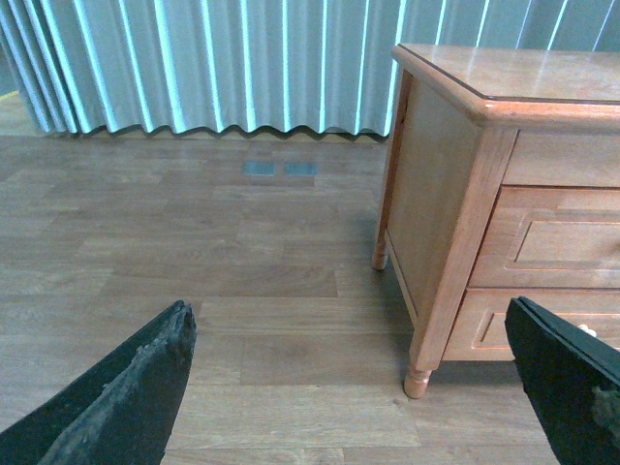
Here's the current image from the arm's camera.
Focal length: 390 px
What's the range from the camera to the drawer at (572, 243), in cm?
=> 47.4 centimeters
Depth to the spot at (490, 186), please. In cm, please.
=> 41.7 centimeters
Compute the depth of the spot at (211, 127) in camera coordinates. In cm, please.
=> 182.2 centimeters
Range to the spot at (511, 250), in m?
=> 0.476 meters
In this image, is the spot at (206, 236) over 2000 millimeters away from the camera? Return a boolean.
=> false
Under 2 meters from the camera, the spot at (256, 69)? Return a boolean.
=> true
